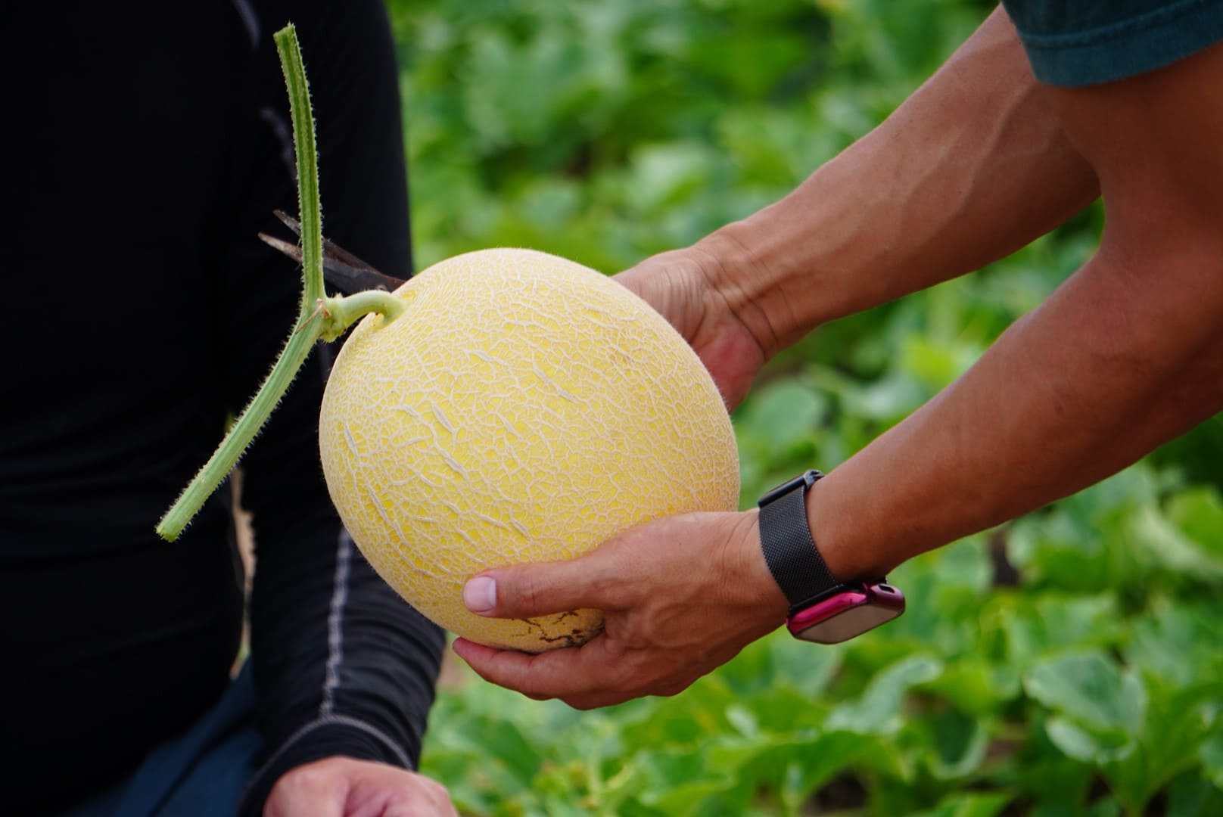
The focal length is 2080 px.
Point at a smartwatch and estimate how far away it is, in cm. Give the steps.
Pixel: (813, 576)
Endpoints: (763, 495), (859, 635)
Apparent size = √((859 − 763)² + (635 − 495)²) = 170 px
Actual size ≈ 5.9 cm
Distance from the camera = focal length × actual size ÷ apparent size = 2080 × 5.9 ÷ 170 = 72.2 cm
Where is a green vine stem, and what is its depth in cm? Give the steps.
Pixel: (311, 305)
Endpoints: (172, 541), (293, 27)
Apparent size = √((293 − 172)² + (541 − 27)²) = 528 px
Actual size ≈ 17.4 cm
Distance from the camera = focal length × actual size ÷ apparent size = 2080 × 17.4 ÷ 528 = 68.5 cm
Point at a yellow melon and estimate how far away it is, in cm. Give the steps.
Pixel: (514, 430)
Endpoints: (327, 481), (708, 378)
Apparent size = √((708 − 327)² + (481 − 378)²) = 395 px
Actual size ≈ 13.9 cm
Distance from the camera = focal length × actual size ÷ apparent size = 2080 × 13.9 ÷ 395 = 73.2 cm
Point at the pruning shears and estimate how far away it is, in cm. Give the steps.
Pixel: (335, 262)
Endpoints: (261, 232), (393, 291)
Apparent size = √((393 − 261)² + (291 − 232)²) = 145 px
Actual size ≈ 5.3 cm
Distance from the camera = focal length × actual size ÷ apparent size = 2080 × 5.3 ÷ 145 = 76.0 cm
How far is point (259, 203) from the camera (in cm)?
84.5
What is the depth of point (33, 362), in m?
0.807
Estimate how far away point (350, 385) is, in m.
0.742
